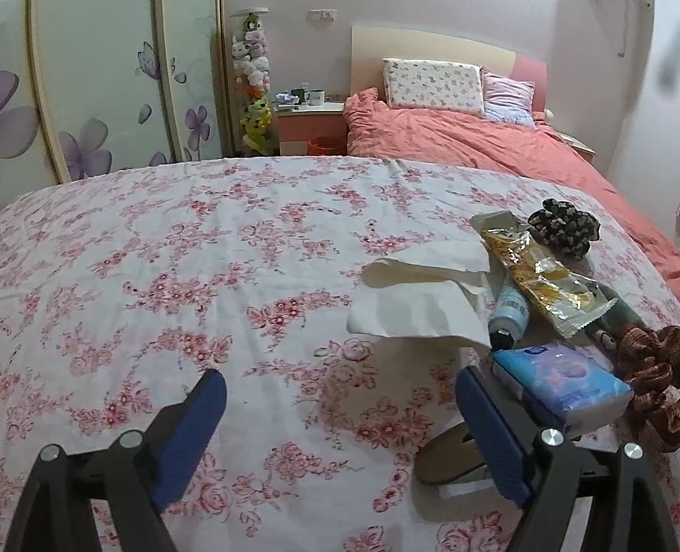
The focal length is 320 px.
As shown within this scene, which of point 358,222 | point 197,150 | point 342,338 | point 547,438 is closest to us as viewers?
point 547,438

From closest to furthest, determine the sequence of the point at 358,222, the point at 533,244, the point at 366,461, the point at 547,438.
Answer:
the point at 547,438 < the point at 366,461 < the point at 533,244 < the point at 358,222

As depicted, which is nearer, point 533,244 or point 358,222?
point 533,244

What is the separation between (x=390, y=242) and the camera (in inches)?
10.79

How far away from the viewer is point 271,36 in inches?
67.26

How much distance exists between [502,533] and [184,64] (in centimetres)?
193.5

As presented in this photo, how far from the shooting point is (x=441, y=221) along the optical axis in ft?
0.998

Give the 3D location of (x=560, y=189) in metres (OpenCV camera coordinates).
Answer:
(0.342, -0.139, 0.405)

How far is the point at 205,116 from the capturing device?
1.691 meters

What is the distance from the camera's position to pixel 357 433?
0.493ft

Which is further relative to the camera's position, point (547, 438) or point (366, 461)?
point (366, 461)

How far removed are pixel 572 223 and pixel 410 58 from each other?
2.058m

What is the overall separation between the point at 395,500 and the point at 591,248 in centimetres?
34.0

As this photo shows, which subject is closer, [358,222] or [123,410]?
[123,410]

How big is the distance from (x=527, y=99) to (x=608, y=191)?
42.19 inches

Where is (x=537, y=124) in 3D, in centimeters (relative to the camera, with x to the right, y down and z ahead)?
(141.4, -111.4, 182.2)

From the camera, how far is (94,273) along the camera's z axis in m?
0.240

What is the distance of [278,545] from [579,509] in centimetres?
15.8

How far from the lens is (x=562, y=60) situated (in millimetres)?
1667

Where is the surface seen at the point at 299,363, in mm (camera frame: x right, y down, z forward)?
(-24, 51, 183)

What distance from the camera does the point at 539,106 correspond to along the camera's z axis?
6.080ft

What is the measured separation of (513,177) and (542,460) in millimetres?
452

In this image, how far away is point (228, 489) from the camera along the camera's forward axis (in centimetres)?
12.4
